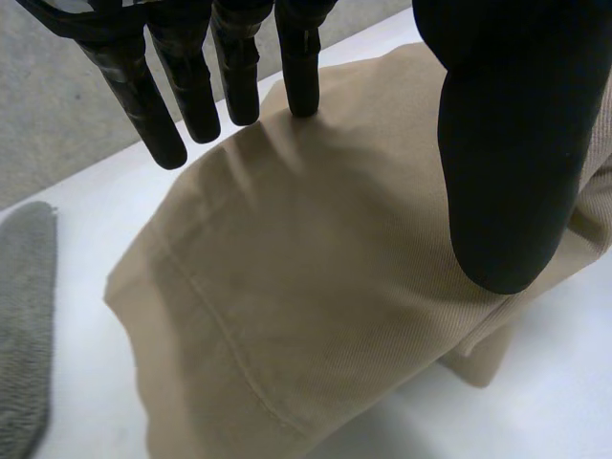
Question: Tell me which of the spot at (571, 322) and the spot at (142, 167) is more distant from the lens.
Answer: the spot at (142, 167)

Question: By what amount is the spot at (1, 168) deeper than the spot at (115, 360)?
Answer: about 35.9 cm

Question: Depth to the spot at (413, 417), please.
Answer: about 15.7 cm

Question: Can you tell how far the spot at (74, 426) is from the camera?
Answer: about 18.6 cm

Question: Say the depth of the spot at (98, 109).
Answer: about 60.6 cm

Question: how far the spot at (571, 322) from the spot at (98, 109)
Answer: about 67.9 cm

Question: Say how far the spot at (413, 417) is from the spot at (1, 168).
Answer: about 68.7 cm

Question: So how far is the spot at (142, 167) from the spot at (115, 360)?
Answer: about 35.2 cm

